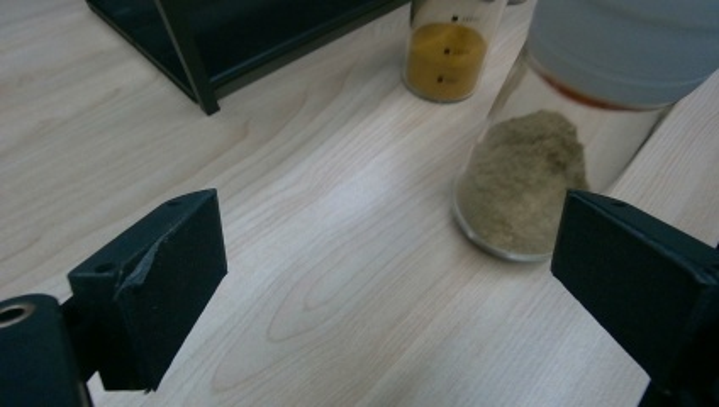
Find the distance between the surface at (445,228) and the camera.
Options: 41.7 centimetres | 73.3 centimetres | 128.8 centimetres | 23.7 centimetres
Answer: 23.7 centimetres
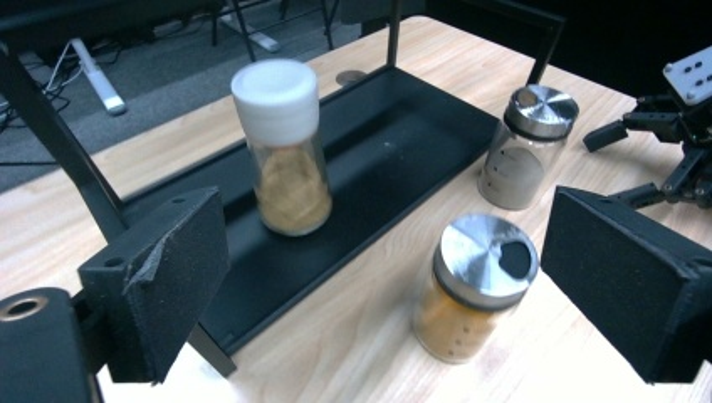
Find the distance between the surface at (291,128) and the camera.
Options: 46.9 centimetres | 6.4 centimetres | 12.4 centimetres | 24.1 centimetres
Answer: 24.1 centimetres
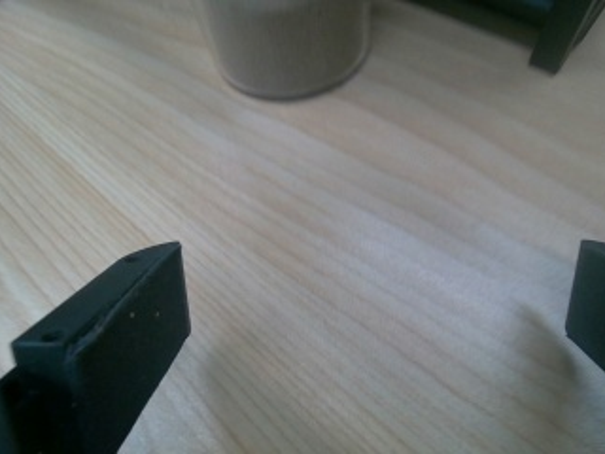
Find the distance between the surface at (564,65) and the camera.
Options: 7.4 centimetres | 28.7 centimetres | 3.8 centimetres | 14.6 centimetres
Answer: 14.6 centimetres
